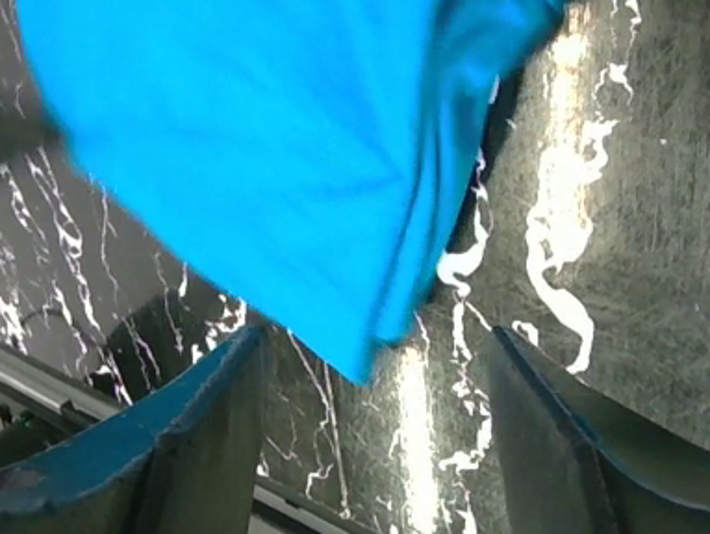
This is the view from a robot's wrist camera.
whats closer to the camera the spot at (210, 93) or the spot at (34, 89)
the spot at (210, 93)
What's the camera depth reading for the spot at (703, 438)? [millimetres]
roughly 246 millimetres
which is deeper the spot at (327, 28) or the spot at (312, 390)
the spot at (312, 390)
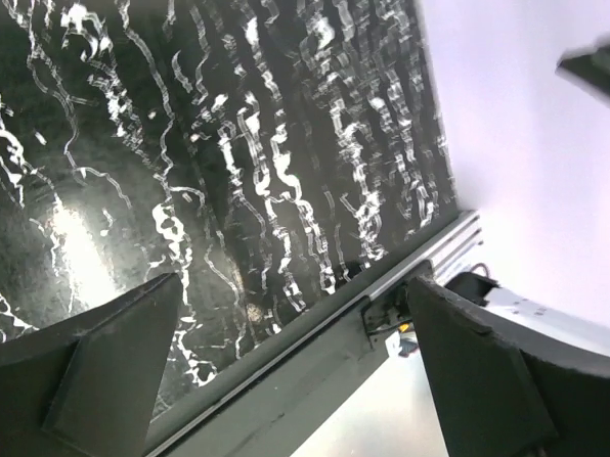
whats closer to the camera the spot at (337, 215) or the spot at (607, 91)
the spot at (607, 91)
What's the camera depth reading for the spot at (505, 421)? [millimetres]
roughly 82 millimetres
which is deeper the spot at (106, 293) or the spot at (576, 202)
the spot at (576, 202)
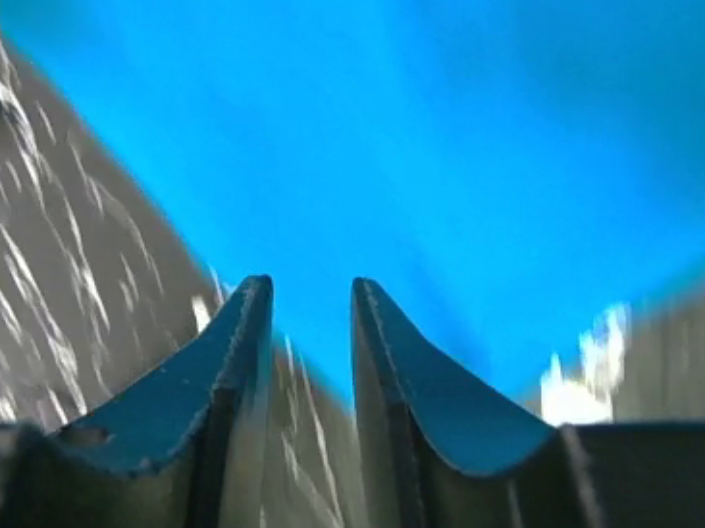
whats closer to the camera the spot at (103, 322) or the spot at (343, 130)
the spot at (343, 130)
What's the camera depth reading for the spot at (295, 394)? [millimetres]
roughly 340 millimetres
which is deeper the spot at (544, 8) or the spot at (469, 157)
the spot at (469, 157)
